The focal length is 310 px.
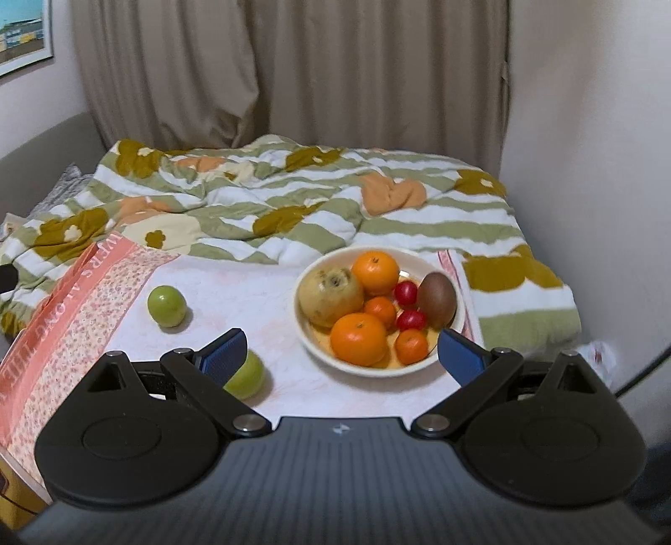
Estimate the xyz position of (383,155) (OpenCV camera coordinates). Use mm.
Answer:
(183, -429, 1249)

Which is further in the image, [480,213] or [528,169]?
[528,169]

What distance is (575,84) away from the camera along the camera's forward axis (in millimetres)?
609

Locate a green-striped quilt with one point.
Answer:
(319, 201)

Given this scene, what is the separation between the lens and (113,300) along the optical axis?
0.395 m

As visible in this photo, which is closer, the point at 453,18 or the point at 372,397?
the point at 372,397

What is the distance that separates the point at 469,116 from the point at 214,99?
118.0 cm

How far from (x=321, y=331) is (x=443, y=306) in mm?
140

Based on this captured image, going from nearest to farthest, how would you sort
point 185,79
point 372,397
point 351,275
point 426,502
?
point 426,502 < point 372,397 < point 351,275 < point 185,79

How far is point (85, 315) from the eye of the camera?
0.367 meters

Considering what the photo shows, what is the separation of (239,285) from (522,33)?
51.29 inches

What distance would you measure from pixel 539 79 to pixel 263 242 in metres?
1.082

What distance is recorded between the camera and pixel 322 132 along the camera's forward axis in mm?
1436

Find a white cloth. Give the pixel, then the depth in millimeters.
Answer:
(260,294), 408 millimeters

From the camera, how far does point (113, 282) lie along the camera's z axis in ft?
1.396

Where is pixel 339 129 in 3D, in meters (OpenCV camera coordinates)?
(-0.002, -0.614, 1.413)

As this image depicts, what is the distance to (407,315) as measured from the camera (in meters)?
0.337

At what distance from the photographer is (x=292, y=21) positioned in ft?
3.452

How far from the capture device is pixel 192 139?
1342 millimetres
